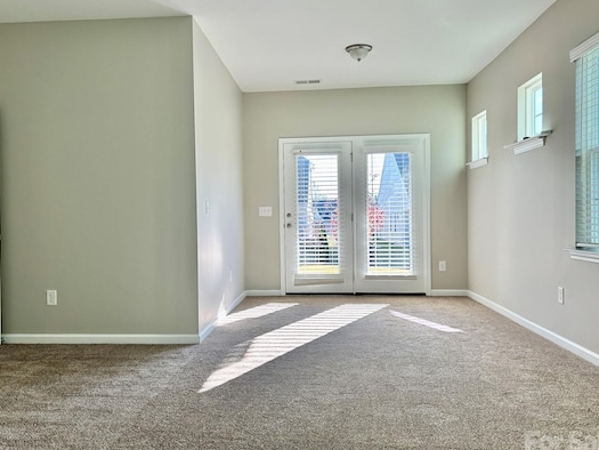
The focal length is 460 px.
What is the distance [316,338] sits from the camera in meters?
3.79

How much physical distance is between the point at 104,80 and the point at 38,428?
2.64 m

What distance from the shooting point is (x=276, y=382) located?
110 inches

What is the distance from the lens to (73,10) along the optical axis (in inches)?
135

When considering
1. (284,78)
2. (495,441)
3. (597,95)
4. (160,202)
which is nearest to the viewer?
(495,441)

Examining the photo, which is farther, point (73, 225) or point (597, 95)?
point (73, 225)

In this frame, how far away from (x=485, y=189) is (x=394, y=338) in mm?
2292

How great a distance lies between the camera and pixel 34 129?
3640 millimetres

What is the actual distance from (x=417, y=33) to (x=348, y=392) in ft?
10.2

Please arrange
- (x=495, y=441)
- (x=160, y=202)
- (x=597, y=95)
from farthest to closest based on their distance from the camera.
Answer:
(x=160, y=202) → (x=597, y=95) → (x=495, y=441)

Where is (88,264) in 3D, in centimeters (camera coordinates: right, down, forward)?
(-173, 32, 365)

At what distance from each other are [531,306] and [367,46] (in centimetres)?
274

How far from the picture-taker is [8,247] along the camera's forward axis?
3.66m

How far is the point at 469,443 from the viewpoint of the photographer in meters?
2.04

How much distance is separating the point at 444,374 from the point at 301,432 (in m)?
1.21

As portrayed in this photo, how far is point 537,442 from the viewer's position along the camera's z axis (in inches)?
80.9

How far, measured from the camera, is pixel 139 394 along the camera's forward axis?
102 inches

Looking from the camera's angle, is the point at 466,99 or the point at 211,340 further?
the point at 466,99

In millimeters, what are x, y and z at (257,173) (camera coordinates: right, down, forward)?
(-554, -674, 5900)

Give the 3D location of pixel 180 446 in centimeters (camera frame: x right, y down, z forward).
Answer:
(-53, 98, 200)

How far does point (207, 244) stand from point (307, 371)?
1.52 meters

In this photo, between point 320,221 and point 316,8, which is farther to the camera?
point 320,221

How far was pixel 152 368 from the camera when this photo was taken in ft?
9.99
